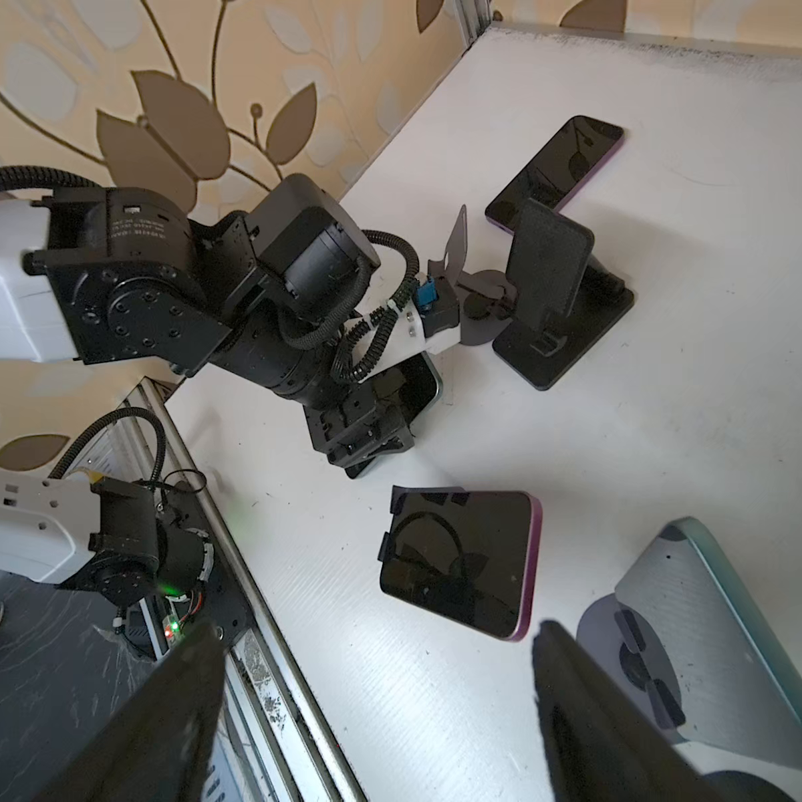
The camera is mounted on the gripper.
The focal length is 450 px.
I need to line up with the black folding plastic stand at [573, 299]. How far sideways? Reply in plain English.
To line the gripper up with the black folding plastic stand, it needs to move 14.9 cm to the right.
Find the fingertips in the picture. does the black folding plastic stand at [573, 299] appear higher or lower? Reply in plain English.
The black folding plastic stand at [573, 299] is higher in the picture.
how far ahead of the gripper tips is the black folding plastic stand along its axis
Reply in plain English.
The along-axis distance from the fingertips to the black folding plastic stand works out to 27.2 cm.
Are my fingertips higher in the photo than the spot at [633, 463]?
No.
